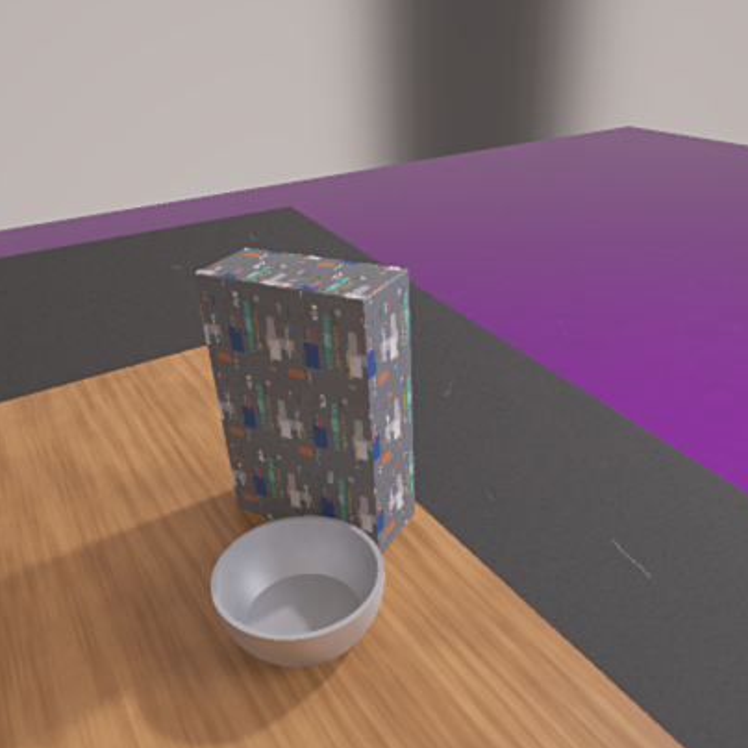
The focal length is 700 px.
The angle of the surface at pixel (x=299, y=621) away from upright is 90 deg.
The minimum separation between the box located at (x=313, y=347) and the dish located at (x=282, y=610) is 1.4 cm.
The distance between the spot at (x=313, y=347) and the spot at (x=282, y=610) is 14.2 cm.
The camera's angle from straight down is 62 deg.
